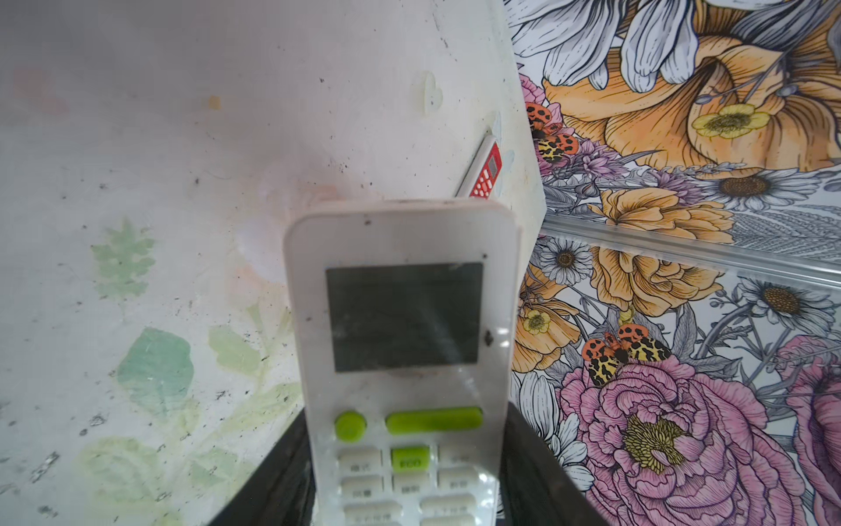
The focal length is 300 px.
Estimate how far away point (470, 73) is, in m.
0.330
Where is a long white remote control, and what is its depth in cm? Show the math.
Pixel: (425, 459)
Edges: (299, 362), (510, 362)
Size in the image = 510 - 299 = 211 px
True size ≈ 4.9 cm
Depth = focal length × true size / size in the image = 300 × 4.9 / 211 = 7.0 cm
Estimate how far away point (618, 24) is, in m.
0.328
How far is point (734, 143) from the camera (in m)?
0.396
